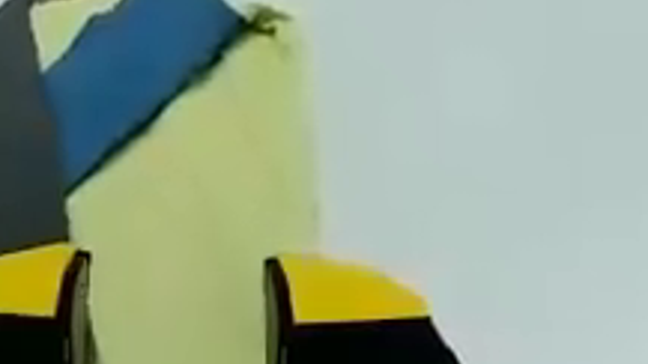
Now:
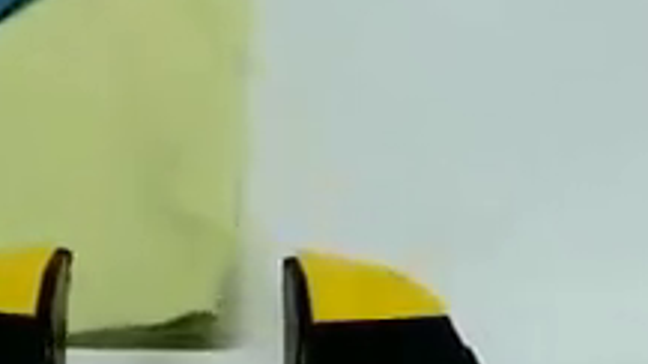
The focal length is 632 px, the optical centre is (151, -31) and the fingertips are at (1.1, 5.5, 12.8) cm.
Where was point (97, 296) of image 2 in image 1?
out of view
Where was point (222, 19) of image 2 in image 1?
[292, 179]
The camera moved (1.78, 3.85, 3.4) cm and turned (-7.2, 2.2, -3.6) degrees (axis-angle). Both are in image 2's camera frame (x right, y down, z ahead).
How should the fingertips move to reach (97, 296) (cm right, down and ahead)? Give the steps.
In image 1: out of view, so can't triangulate
Depth ~ 13.6 cm
Right of the camera ~ -1.3 cm
Down from the camera ~ 7.8 cm
From the fingertips = (right, down, depth) - fingertips = (-1.3, 7.8, 13.6) - (1.1, 5.5, 12.8) = (-2.4, 2.3, 0.8) cm
Between the fingers? no
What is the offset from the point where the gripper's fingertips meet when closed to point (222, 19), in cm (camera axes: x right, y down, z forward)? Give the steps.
In image 1: (292, 179)
Lens distortion: too large to triangulate
Depth ~ 21.2 cm
Right of the camera = (x - centre x) * depth / focal length = (222 - 151) * 21.2 / 632 = 2.4 cm
Down from the camera = (y - centre y) * depth / focal length = (19 - (-31)) * 21.2 / 632 = 1.7 cm
From the fingertips = (right, down, depth) - fingertips = (2.4, 1.7, 21.2) - (1.1, 5.5, 12.8) = (1.3, -3.8, 8.4) cm
Between the fingers? no
